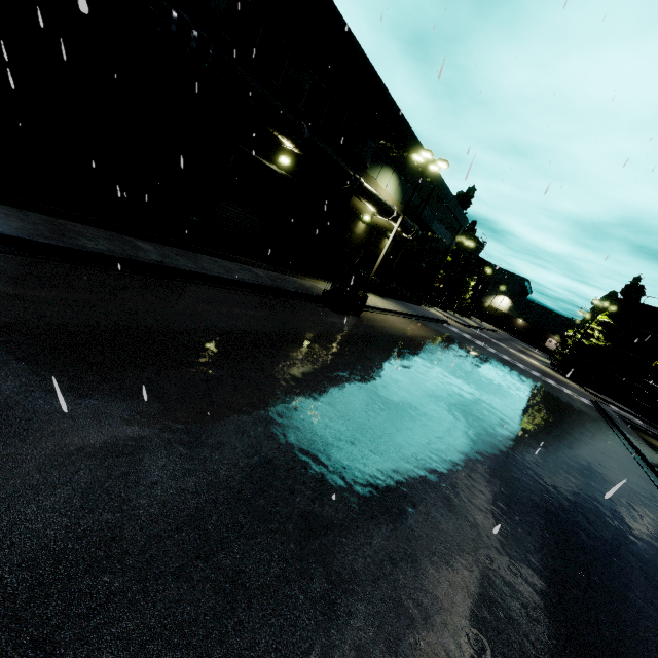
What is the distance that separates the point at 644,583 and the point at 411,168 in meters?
24.0

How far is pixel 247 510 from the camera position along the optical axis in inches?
146

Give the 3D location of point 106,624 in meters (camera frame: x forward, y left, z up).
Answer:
(2.34, 1.59, -2.11)

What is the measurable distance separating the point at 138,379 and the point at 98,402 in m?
0.76

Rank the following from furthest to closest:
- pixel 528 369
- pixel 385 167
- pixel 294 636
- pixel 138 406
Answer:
1. pixel 528 369
2. pixel 385 167
3. pixel 138 406
4. pixel 294 636

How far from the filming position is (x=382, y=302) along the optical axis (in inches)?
1007

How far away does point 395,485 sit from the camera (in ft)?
17.5

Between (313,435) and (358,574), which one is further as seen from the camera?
(313,435)

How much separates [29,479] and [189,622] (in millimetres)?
1920

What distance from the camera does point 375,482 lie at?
5.20 meters

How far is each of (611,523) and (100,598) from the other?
33.6 feet

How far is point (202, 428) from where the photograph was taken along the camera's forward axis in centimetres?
457

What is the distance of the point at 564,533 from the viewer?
6.41m

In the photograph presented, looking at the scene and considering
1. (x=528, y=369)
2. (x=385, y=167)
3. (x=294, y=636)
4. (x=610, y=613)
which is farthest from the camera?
(x=528, y=369)

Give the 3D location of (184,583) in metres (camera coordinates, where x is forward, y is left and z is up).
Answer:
(2.79, 1.22, -2.16)

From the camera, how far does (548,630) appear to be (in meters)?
4.05

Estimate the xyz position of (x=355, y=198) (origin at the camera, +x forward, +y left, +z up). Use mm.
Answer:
(20750, -1654, 8203)

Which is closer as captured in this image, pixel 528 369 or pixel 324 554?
pixel 324 554

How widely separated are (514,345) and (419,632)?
2468 inches

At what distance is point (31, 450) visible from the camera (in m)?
3.23

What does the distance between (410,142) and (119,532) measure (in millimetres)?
24422

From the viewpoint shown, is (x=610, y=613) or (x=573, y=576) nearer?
(x=610, y=613)

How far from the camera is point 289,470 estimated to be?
4582 mm
